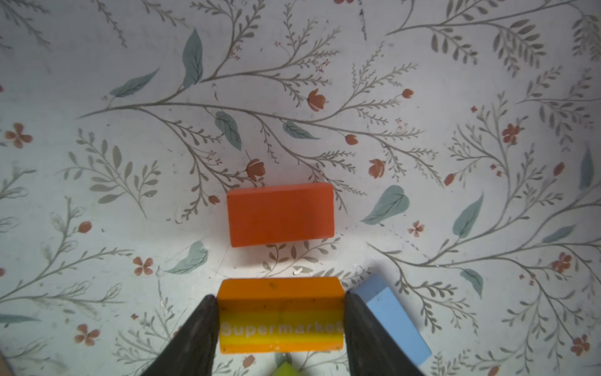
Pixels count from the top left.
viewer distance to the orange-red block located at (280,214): 118 millimeters
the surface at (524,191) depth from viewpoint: 149 millimeters
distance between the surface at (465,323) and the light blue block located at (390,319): 75 millimeters
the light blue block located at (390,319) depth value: 134 millimeters
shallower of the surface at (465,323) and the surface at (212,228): the surface at (212,228)
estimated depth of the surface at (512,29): 134 millimeters
